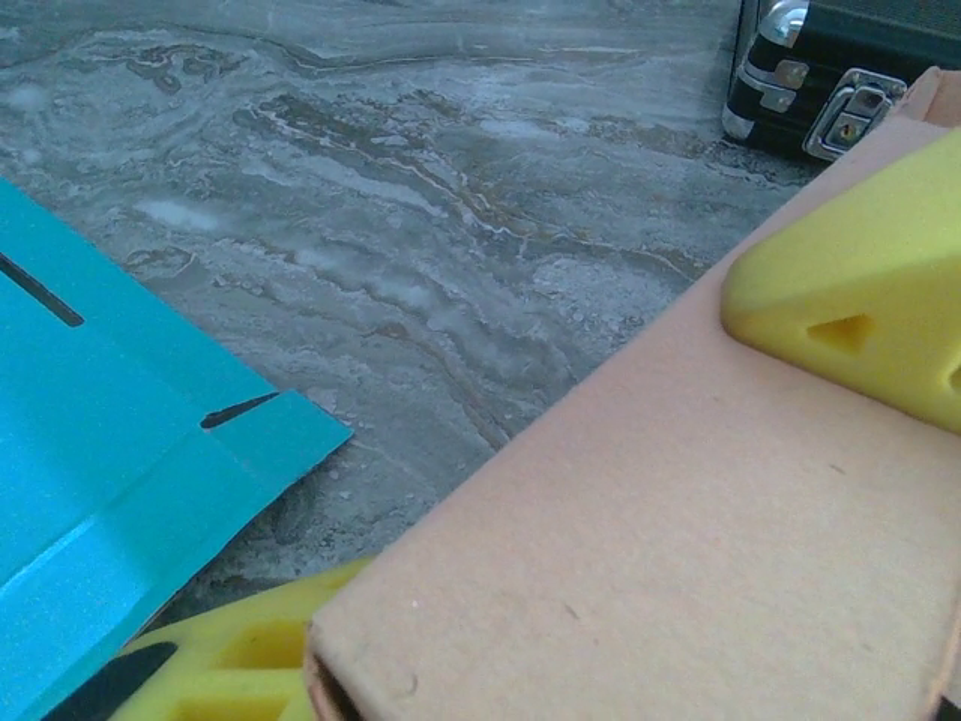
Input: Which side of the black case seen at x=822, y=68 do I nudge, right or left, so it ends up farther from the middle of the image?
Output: Left.
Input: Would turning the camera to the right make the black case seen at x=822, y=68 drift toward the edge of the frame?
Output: No.
